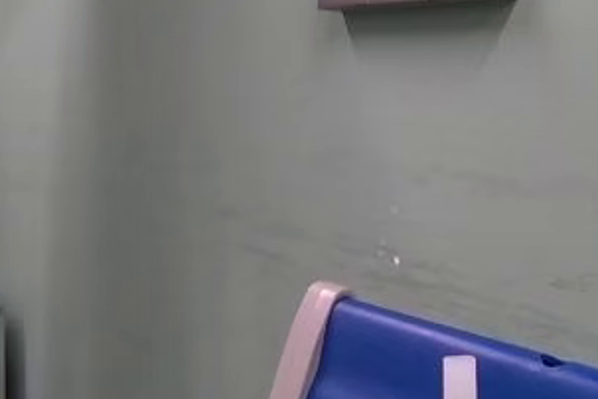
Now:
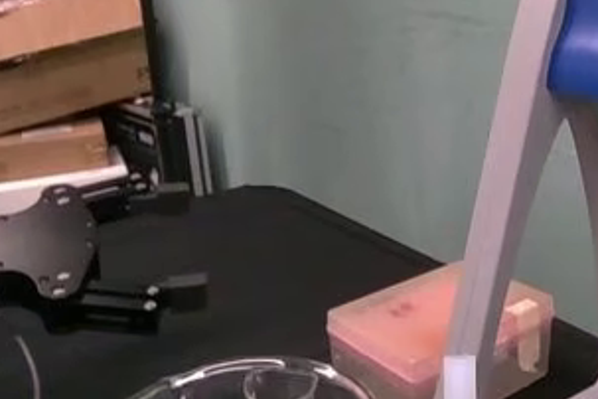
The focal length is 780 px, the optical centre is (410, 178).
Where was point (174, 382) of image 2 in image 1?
out of view
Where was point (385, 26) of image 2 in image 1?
[202, 252]
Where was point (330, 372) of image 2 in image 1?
out of view
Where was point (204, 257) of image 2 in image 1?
out of view
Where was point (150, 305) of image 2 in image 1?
out of view
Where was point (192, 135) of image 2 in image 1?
out of view
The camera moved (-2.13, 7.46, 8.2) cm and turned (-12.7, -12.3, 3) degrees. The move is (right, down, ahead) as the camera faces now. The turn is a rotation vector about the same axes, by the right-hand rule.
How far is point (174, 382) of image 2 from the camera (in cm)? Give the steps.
Same point in image 1: out of view, so can't triangulate
Depth by eye ≈ 28.8 cm
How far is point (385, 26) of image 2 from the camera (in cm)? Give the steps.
Same point in image 1: (202, 252)
Lens distortion: small
With the camera's turn undone = (202, 252) rotated by (12.7, 12.3, -3) degrees = (374, 84)
Disparity in y = 84 - 26 = 58 px
Pixels from centre = 84 - 178 = -94 px
Depth = (focal length × move down - pixels from centre × move ahead) / disparity = (780 × 7.46 - (-94) × 8.2) / 58 = (5818.8 - (-770.8)) / 58 = 6589.6 / 58 = 113.6 cm
